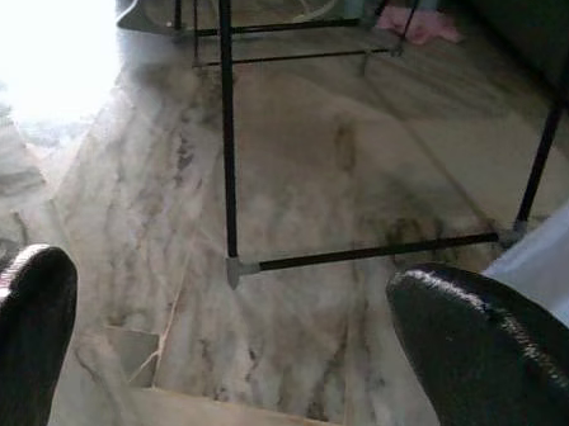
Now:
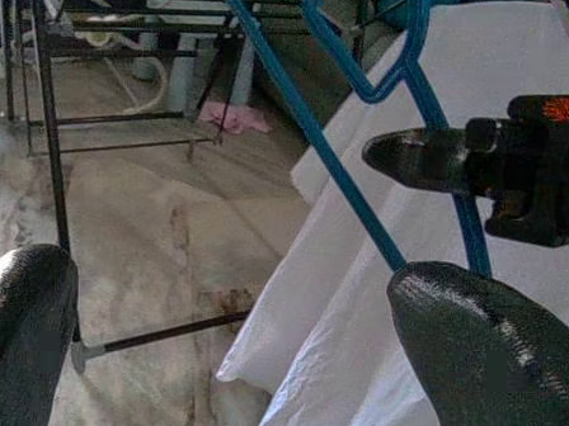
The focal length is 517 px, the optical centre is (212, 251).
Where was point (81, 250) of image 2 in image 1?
[241, 165]
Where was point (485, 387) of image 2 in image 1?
on the gripper
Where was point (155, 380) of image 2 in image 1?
[308, 304]
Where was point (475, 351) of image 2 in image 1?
on the gripper
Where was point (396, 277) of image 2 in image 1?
on the gripper
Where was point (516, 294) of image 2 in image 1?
on the gripper
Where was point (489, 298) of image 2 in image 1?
on the gripper
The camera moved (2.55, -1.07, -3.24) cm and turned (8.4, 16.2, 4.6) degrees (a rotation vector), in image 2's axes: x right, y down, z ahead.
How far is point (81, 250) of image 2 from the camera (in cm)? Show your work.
Same point in image 1: (241, 165)
Lens distortion: small
With the camera's turn undone = (241, 165) rotated by (-8.4, -16.2, -4.6) degrees = (89, 245)
Disparity in x = 89 - 81 = 8 px, too small to triangulate
Depth by eye ≈ 112.2 cm
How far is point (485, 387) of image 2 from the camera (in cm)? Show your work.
Same point in image 1: it moves with the camera, so can't triangulate
Depth by eye ≈ 7.5 cm
